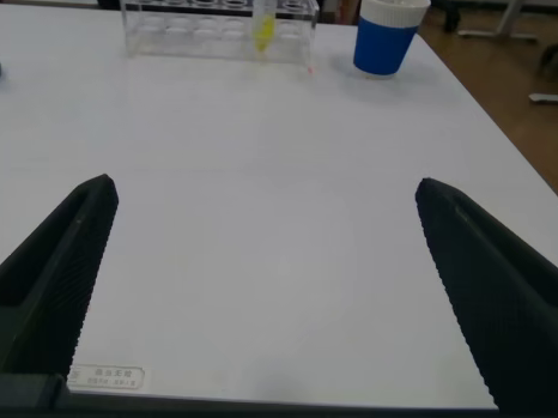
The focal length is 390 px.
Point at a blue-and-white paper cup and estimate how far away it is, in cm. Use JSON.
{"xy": [393, 6], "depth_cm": 42.6}
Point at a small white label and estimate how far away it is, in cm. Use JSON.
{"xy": [109, 377], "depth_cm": 20.7}
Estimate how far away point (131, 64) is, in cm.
48.9
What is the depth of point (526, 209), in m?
0.327
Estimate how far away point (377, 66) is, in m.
0.482
